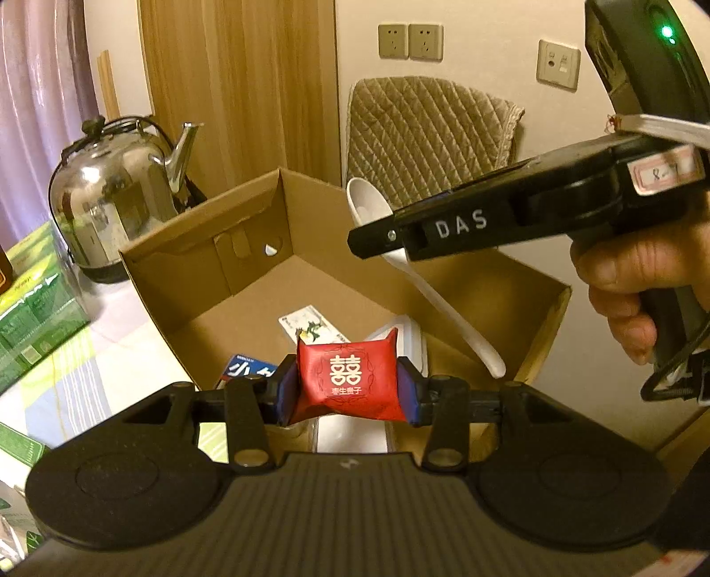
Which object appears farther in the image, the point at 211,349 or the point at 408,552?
the point at 211,349

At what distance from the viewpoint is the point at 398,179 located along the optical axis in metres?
0.746

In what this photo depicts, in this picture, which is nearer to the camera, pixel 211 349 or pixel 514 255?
pixel 211 349

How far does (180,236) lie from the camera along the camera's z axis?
1.004ft

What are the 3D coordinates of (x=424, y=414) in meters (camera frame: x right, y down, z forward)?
(0.024, 0.042, 0.099)

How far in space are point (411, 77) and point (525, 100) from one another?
0.251 m

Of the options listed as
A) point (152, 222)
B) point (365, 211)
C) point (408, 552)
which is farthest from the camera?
point (152, 222)

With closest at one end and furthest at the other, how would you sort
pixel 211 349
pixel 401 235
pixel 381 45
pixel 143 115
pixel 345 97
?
pixel 401 235, pixel 211 349, pixel 143 115, pixel 381 45, pixel 345 97

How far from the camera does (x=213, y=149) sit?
2.012 feet

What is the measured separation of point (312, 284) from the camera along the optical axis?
408 mm

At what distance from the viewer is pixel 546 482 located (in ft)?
0.151

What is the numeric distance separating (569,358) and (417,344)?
71.7 cm

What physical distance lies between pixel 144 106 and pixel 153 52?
12.5cm

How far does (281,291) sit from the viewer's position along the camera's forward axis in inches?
15.77

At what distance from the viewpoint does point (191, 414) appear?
7.8 cm

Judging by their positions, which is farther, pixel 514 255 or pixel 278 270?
pixel 514 255

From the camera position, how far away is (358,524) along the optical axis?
0.142 ft

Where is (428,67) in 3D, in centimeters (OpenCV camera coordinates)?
(17.6, -47.4, 60.5)

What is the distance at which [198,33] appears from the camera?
451 mm

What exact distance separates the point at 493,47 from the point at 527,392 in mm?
680

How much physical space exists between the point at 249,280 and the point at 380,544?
39.3 cm

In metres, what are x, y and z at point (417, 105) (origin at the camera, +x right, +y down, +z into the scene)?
(0.146, -0.380, 0.628)

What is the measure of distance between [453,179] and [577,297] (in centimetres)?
40.4
